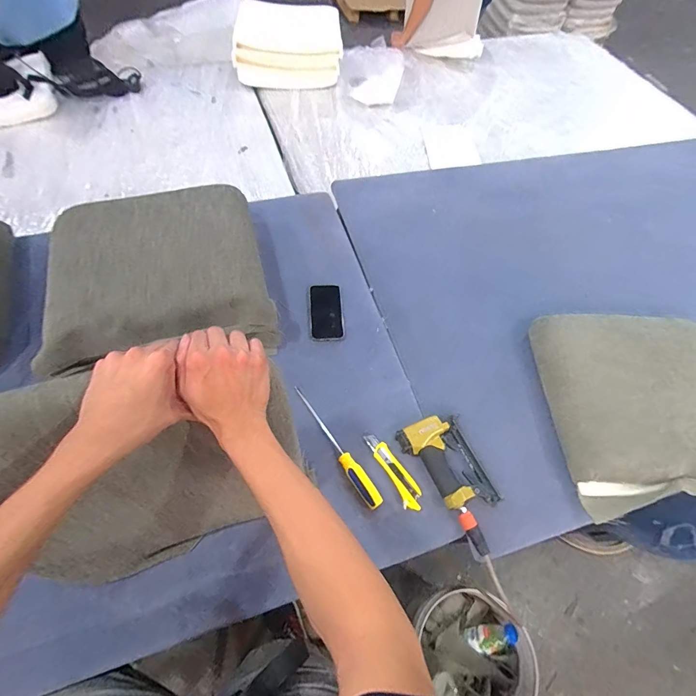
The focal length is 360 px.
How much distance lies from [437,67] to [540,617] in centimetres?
268.6

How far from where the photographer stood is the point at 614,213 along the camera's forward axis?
116.1 cm

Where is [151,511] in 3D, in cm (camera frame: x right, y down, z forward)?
(-28.7, 23.8, 53.2)

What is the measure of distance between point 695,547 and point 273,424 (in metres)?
1.123

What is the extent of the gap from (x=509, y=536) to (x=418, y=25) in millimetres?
2648

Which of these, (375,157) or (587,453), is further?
(375,157)

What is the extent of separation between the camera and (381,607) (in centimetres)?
29.4

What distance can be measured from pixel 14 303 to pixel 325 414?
72.2 centimetres

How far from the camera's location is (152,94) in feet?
5.748

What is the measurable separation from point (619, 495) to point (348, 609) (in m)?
0.681

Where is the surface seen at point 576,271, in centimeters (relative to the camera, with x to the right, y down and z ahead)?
(65.4, -21.8, 104.4)

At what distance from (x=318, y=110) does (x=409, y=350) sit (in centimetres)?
142.9

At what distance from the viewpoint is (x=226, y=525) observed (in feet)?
2.162

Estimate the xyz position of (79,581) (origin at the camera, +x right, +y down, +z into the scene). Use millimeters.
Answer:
(-435, 379, 592)

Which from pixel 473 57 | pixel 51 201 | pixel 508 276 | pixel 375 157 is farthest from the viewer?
pixel 473 57

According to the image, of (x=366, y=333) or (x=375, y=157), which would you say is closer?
(x=366, y=333)

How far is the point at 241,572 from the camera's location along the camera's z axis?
62.9 cm

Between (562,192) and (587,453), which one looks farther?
(562,192)

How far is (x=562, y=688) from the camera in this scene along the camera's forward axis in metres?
1.221

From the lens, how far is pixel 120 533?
21.51 inches

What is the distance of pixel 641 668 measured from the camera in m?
1.270

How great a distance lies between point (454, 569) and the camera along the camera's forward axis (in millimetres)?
1359

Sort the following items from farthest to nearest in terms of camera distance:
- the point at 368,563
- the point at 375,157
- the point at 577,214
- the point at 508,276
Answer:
the point at 375,157
the point at 577,214
the point at 508,276
the point at 368,563
